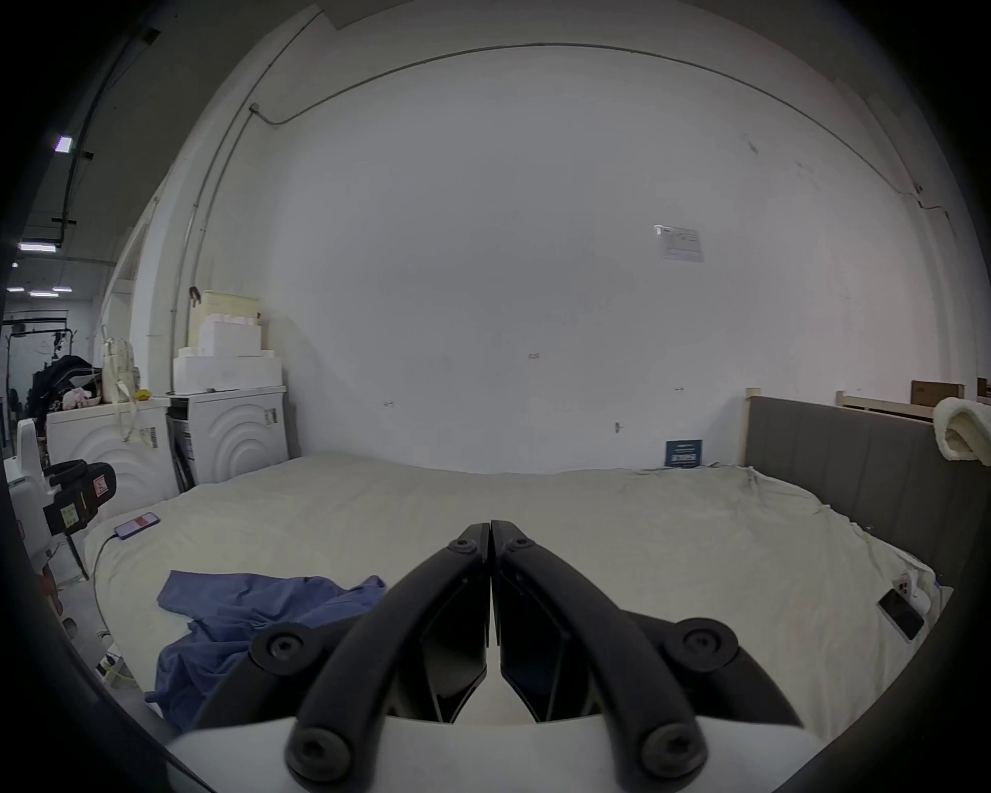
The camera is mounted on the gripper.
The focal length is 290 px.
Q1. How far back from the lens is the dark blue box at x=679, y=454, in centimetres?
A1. 107.5 centimeters

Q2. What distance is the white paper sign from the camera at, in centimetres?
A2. 100.7 centimeters

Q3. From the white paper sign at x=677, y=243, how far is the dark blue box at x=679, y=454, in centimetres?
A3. 91.3 centimeters

